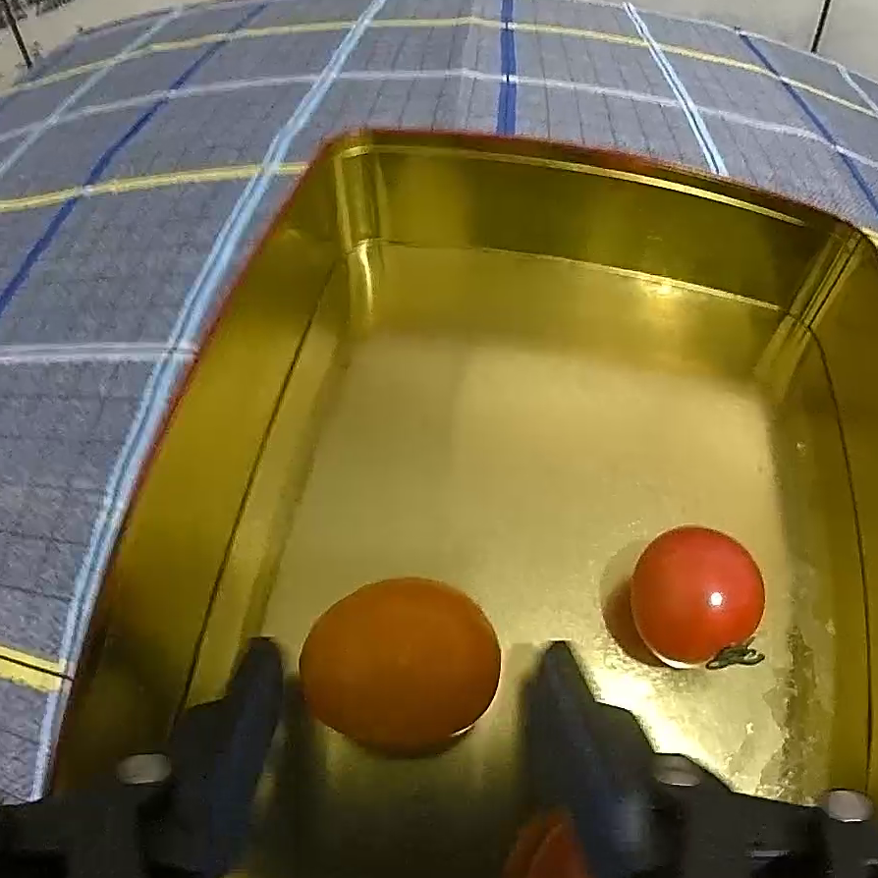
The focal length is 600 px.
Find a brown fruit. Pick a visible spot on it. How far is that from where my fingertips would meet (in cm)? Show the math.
Where the fingertips would meet: at (405, 651), depth ≈ 13.1 cm
Brown fruit: at (402, 665), depth ≈ 10.5 cm
Forward = object depth - fingertip depth = 10.5 - 13.1 = -2.6 cm
Right of the fingertips ≈ -0.1 cm
Down from the fingertips ≈ -0.4 cm
Distance = √(forward² + right² + down²) = √((-2.6)² + (-0.1)² + (-0.4)²) = 2.6 cm
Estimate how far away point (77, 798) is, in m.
0.068
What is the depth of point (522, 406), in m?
0.167
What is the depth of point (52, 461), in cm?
16.9
